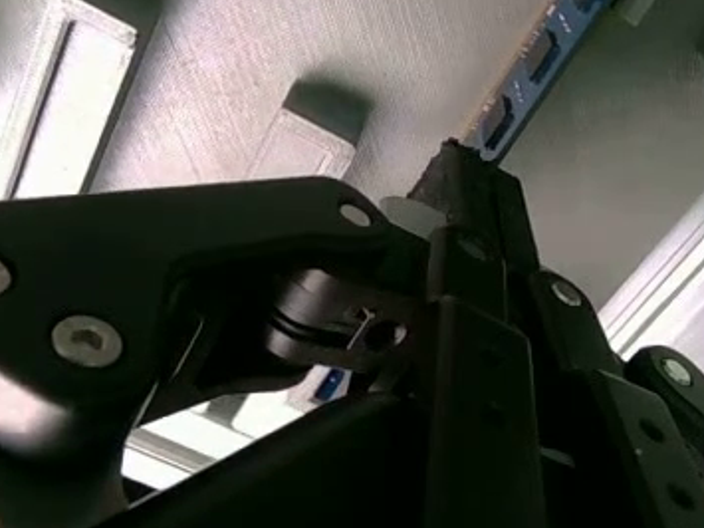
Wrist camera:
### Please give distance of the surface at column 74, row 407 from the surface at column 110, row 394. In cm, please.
Around 0.3 centimeters

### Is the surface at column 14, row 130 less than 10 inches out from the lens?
Yes

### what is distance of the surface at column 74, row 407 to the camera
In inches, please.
Around 2.8 inches

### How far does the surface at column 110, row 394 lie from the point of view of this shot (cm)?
Around 7.3 centimeters

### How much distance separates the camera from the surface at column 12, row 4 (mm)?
Around 163 millimeters

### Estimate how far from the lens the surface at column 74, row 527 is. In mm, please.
Around 72 millimeters

